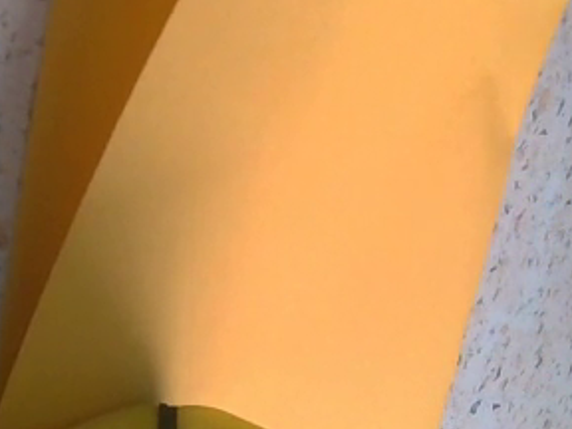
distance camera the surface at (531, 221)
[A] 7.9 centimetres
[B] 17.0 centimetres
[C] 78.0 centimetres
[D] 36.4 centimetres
[B]

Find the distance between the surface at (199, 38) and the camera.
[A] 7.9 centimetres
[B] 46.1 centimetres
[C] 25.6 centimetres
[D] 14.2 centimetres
[A]

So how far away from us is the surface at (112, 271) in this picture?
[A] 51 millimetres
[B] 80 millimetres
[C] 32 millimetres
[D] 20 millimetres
[B]

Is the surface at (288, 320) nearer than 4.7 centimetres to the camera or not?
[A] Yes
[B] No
[B]

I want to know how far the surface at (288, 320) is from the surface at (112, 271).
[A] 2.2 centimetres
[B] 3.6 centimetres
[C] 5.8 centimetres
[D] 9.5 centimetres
[B]

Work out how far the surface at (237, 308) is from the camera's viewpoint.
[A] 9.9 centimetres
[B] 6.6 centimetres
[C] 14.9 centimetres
[A]

